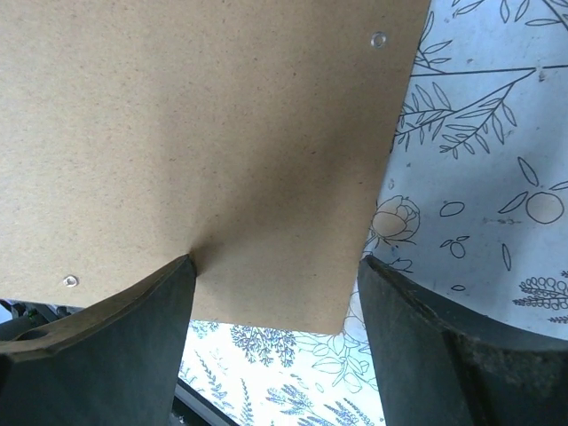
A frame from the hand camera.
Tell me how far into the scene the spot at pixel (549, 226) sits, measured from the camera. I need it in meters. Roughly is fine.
0.11 meters
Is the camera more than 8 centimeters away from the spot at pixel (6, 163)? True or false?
true
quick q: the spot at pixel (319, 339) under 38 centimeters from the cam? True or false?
true
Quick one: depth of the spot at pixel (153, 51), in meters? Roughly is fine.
0.13 meters
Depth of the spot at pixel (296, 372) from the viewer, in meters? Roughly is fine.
0.19 meters
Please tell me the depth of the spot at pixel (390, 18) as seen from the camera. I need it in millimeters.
122 millimeters
